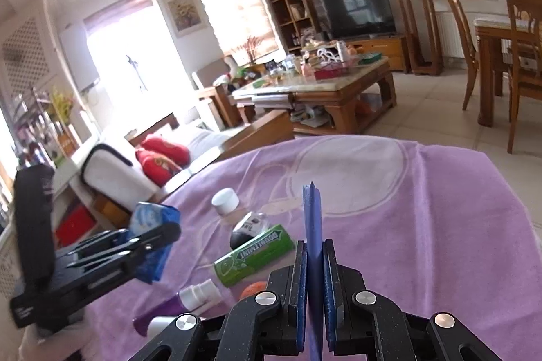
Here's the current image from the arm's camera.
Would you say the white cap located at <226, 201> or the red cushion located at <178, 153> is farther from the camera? red cushion
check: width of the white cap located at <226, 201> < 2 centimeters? No.
